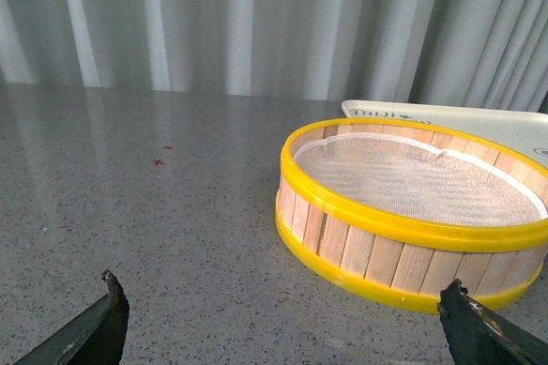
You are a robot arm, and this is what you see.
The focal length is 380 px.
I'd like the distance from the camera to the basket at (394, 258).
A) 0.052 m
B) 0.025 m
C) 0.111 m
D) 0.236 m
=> D
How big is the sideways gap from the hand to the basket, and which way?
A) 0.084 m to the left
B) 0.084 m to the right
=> B
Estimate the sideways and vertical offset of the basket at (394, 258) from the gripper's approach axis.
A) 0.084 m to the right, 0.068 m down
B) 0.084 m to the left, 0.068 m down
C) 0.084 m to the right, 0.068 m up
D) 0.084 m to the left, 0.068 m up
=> A
